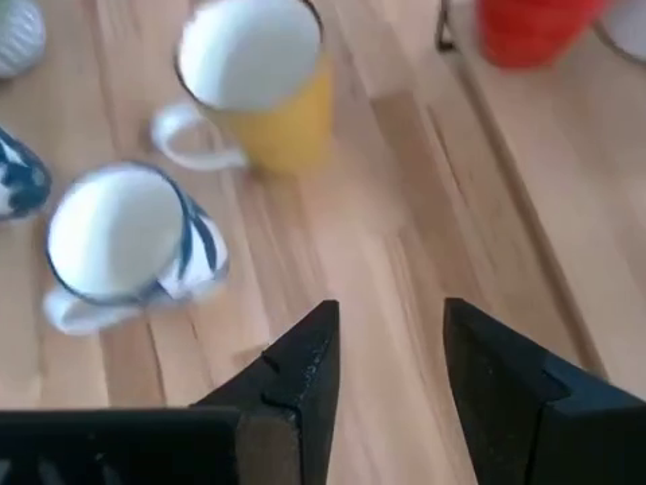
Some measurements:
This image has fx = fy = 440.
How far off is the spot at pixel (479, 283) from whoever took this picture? Around 32.6cm
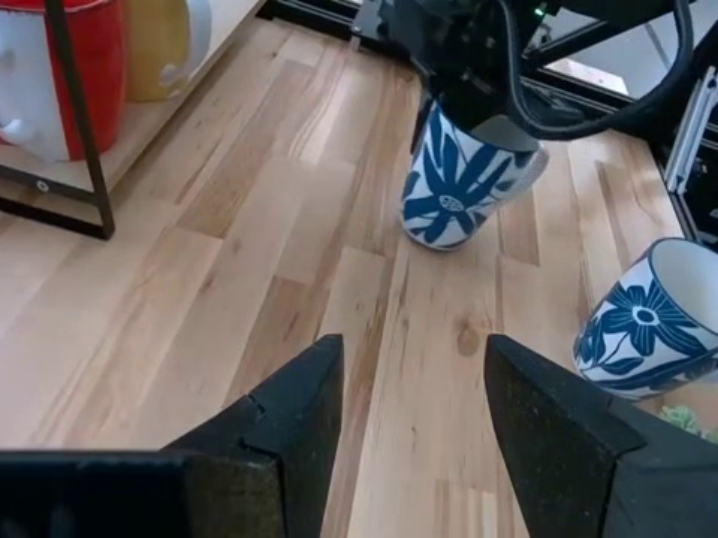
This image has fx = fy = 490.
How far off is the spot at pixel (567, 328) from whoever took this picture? Around 39.5cm
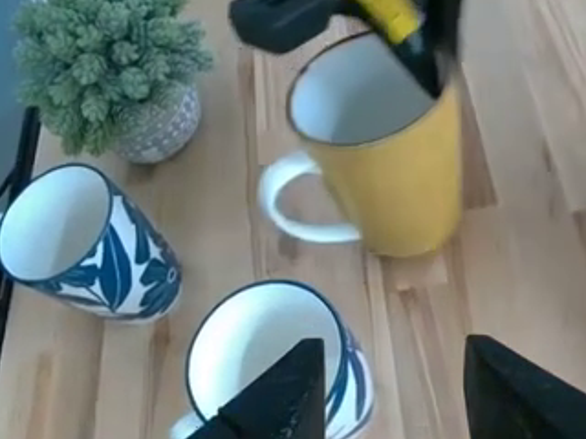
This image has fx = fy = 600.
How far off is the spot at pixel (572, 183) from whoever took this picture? Around 39.3cm
